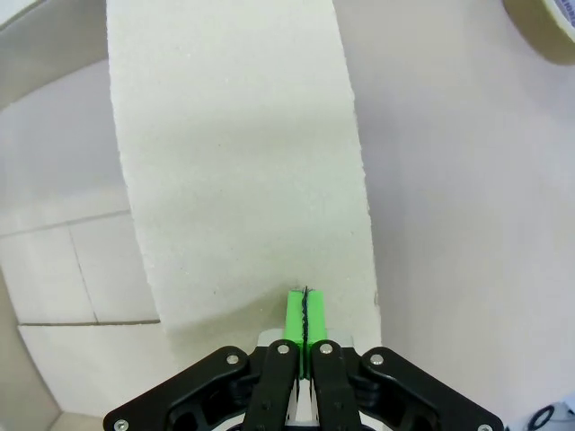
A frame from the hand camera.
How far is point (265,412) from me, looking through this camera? approximately 7.5 centimetres
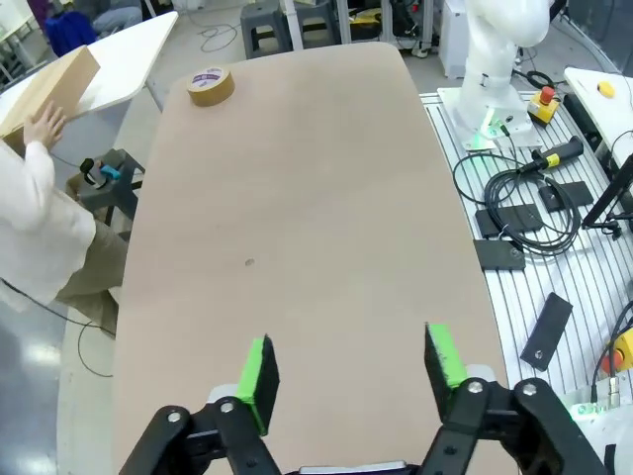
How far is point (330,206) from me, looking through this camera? approximately 59.2 centimetres
